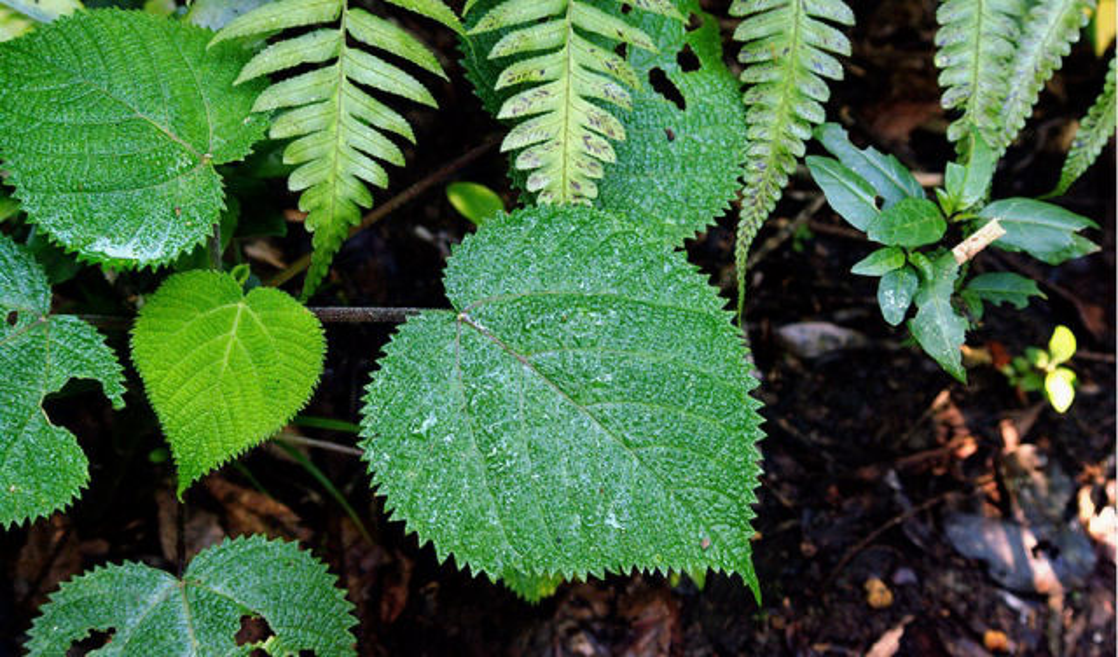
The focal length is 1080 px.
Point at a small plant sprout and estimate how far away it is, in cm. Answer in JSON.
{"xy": [1047, 369], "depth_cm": 64.1}
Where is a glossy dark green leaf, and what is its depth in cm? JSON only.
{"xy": [870, 165], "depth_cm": 51.6}
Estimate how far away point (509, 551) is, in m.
0.426
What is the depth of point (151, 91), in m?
0.443
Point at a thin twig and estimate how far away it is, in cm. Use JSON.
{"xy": [395, 203], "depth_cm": 54.8}
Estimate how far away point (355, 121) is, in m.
0.451
